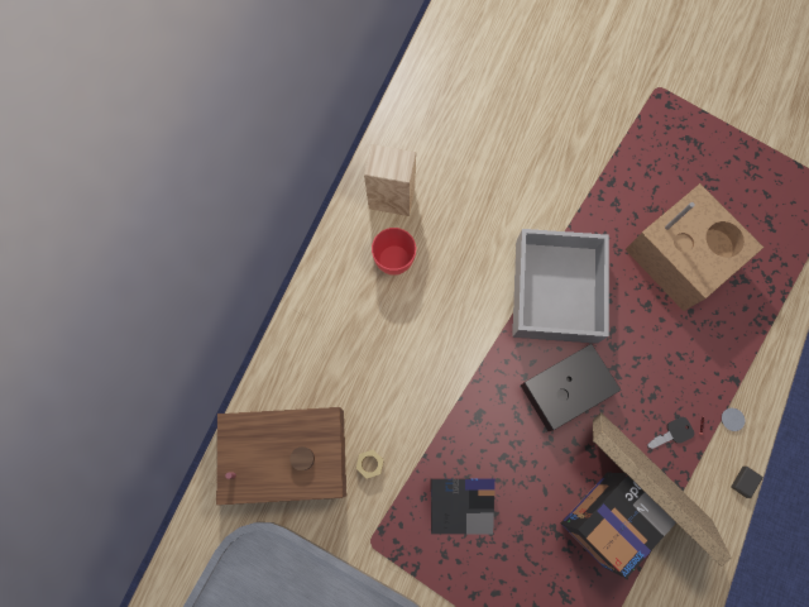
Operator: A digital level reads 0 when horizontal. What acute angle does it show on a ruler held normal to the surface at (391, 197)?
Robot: 0 deg.
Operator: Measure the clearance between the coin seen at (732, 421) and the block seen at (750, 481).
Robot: 36 mm.
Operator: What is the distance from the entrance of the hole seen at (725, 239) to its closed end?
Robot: 25 mm.
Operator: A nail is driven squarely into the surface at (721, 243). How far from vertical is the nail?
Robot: 0 deg.
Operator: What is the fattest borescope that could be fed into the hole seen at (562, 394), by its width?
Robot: 13 mm.
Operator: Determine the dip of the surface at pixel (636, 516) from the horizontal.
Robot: 0 deg.
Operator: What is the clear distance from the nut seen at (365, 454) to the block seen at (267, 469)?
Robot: 11 mm.
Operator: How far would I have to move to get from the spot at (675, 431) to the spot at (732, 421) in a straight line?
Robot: 62 mm.
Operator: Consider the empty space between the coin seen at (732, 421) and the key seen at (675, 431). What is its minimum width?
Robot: 33 mm.
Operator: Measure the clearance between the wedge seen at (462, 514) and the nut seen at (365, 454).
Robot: 51 mm.
